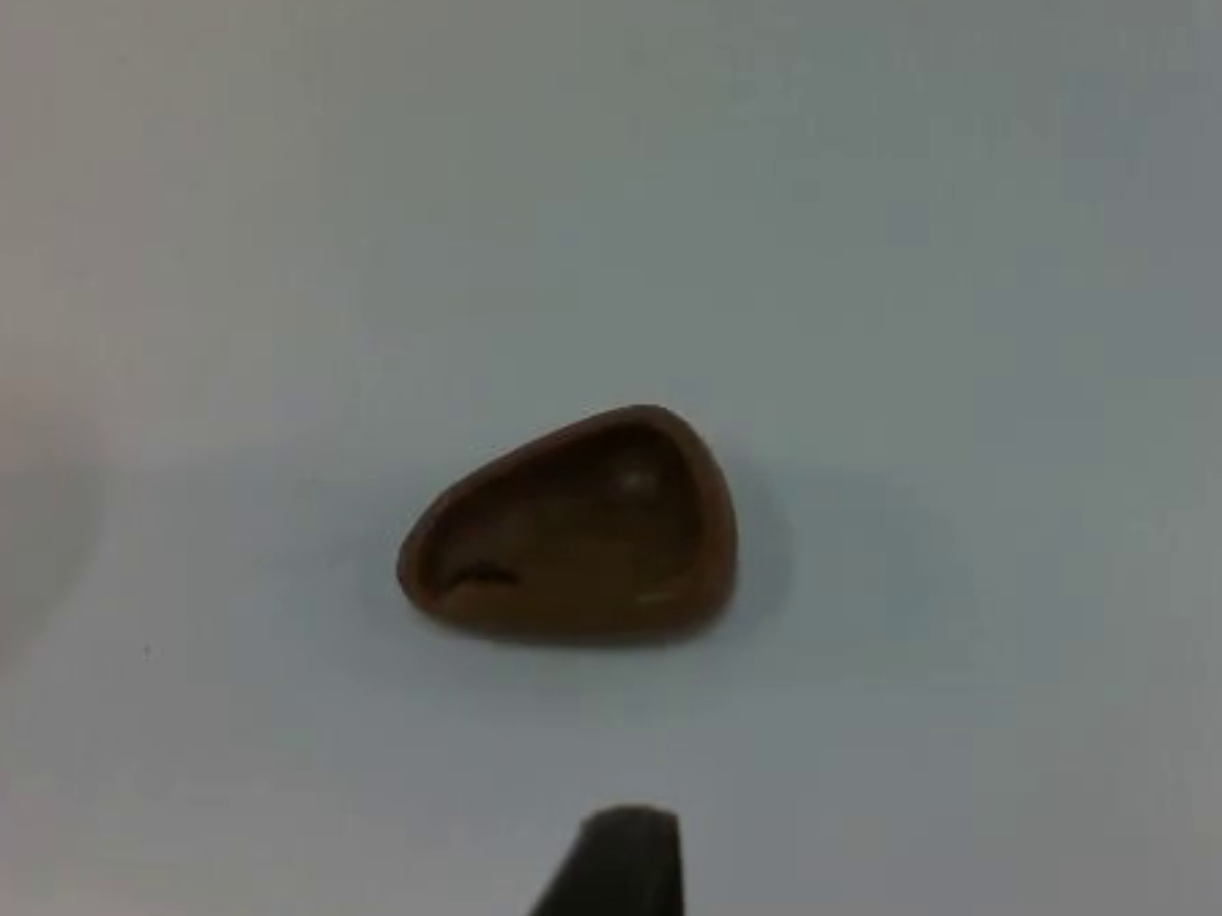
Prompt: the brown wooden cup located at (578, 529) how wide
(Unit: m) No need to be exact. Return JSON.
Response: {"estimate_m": 0.06}

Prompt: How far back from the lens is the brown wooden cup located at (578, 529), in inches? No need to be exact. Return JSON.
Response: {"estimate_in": 19}

